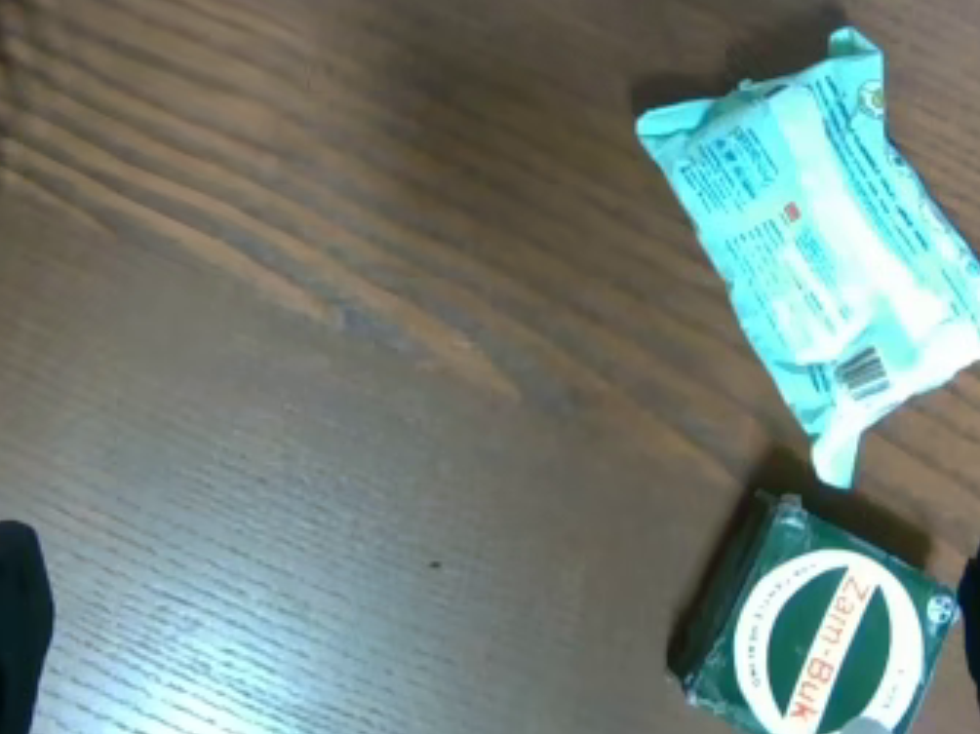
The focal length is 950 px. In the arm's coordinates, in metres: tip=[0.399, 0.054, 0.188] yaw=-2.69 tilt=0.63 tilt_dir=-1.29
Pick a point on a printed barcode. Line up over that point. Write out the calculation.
Printed barcode: at (858, 372)
Spot straight below the gripper: (416, 460)
Offset right in the image ≈ 0.124 m
Offset up in the image ≈ 0.027 m
Image right, in the arm's axes = (cos(yaw), sin(yaw)) = (cos(-2.69), sin(-2.69)) = (-0.900, -0.436)
Image up, in the arm's axes = (-sin(yaw), cos(yaw)) = (0.436, -0.900)
Move = offset right * image right + offset up * image up = 0.124 * (-0.900, -0.436) + 0.027 * (0.436, -0.900) = (-0.100, -0.078) m
Target = tip + move = (0.399, 0.054) + (-0.100, -0.078) = (0.299, -0.024) m
Distance to move = sqrt((-0.100)^2 + (-0.078)^2) = 0.127 m
Already lined up (within 0.02 m)? 0.127 >= 0.02, so no
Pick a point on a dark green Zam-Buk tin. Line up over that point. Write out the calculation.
Dark green Zam-Buk tin: at (805, 653)
Spot straight below the gripper: (416, 460)
Offset right in the image ≈ 0.109 m
Offset up in the image ≈ -0.052 m
Image right, in the arm's axes = (cos(yaw), sin(yaw)) = (cos(-2.69), sin(-2.69)) = (-0.900, -0.436)
Image up, in the arm's axes = (-sin(yaw), cos(yaw)) = (0.436, -0.900)
Move = offset right * image right + offset up * image up = 0.109 * (-0.900, -0.436) + (-0.052) * (0.436, -0.900) = (-0.121, -0.001) m
Target = tip + move = (0.399, 0.054) + (-0.121, -0.001) = (0.278, 0.053) m
Distance to move = sqrt((-0.121)^2 + (-0.001)^2) = 0.121 m
Already lined up (within 0.02 m)? 0.121 >= 0.02, so no
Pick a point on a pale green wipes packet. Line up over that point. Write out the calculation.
Pale green wipes packet: at (873, 311)
Spot straight below the gripper: (416, 460)
Offset right in the image ≈ 0.128 m
Offset up in the image ≈ 0.044 m
Image right, in the arm's axes = (cos(yaw), sin(yaw)) = (cos(-2.69), sin(-2.69)) = (-0.900, -0.436)
Image up, in the arm's axes = (-sin(yaw), cos(yaw)) = (0.436, -0.900)
Move = offset right * image right + offset up * image up = 0.128 * (-0.900, -0.436) + 0.044 * (0.436, -0.900) = (-0.096, -0.095) m
Target = tip + move = (0.399, 0.054) + (-0.096, -0.095) = (0.303, -0.041) m
Distance to move = sqrt((-0.096)^2 + (-0.095)^2) = 0.135 m
Already lined up (within 0.02 m)? 0.135 >= 0.02, so no
